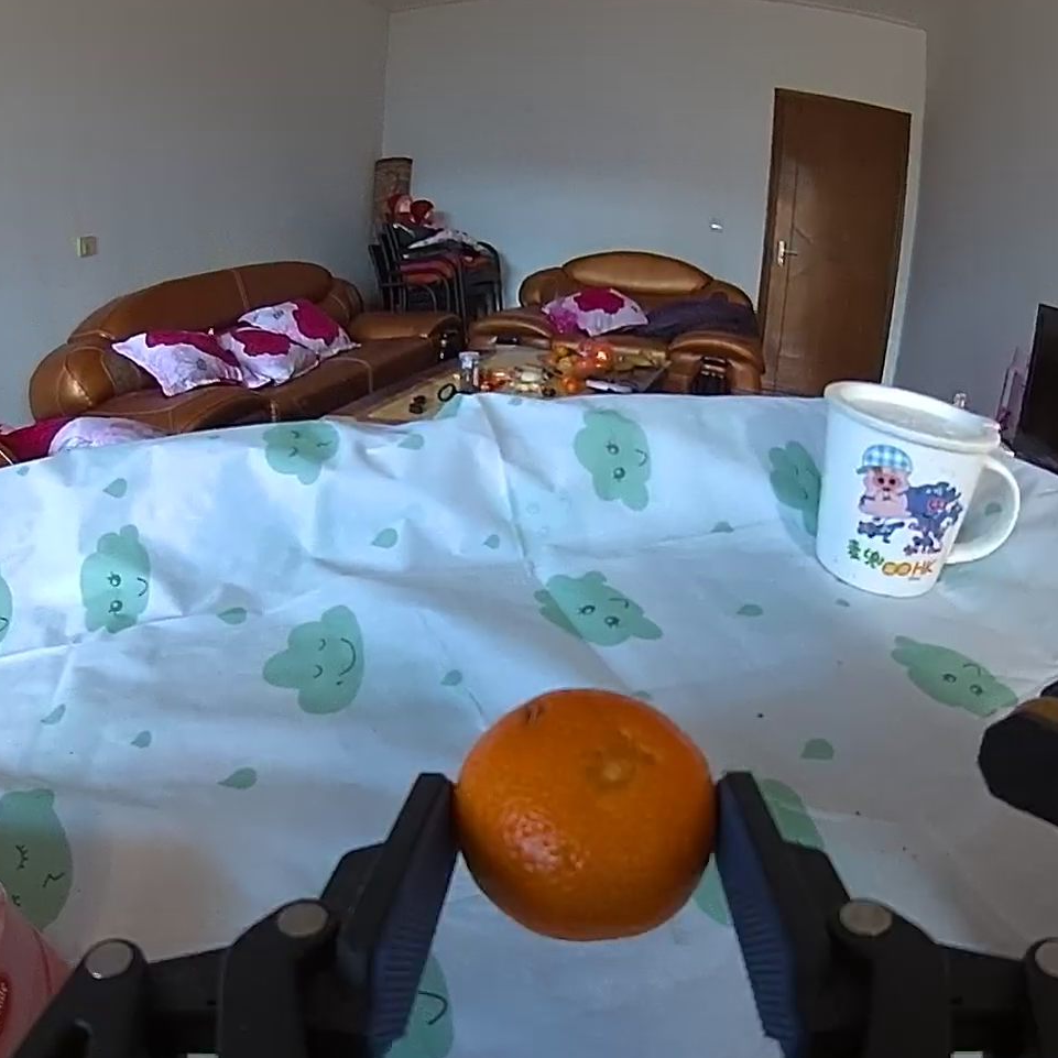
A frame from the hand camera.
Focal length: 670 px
Prompt: Planning a pinch grasp on the bright orange tangerine: how wide is it? No need to be exact. Spell it out.
Response: Four centimetres.

Prompt: What depth does the camera see the bright orange tangerine at? No need to be exact. Spell it out.
Response: Ten centimetres.

